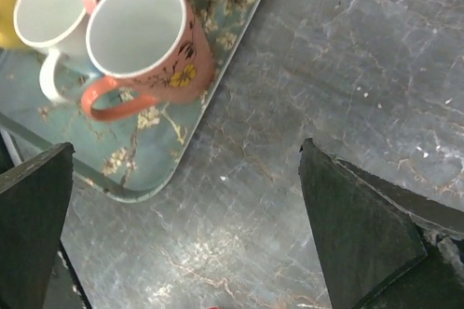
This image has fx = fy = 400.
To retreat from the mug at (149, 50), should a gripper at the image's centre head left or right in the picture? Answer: right
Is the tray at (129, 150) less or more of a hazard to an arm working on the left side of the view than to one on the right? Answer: more
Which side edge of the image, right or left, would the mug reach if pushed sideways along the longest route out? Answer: right
